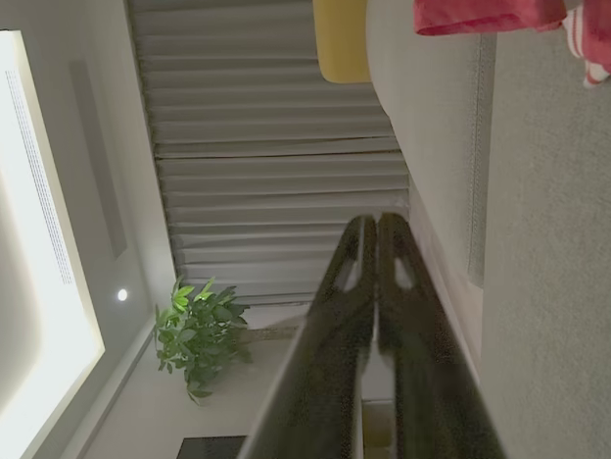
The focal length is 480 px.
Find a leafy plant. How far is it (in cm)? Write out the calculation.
Location: (200, 325)
Edge pixels: (155, 344), (242, 334)
Span in the image = √((242 − 155)² + (344 − 334)²) = 88 px
Real span ≈ 59.1 cm
Depth = focal length × real span ÷ span in the image = 480 × 59.1 ÷ 88 = 322.4 cm
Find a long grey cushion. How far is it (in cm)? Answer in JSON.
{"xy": [431, 70], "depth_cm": 70.6}
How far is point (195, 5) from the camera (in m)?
3.436
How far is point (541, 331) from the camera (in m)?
0.271
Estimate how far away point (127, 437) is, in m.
2.979
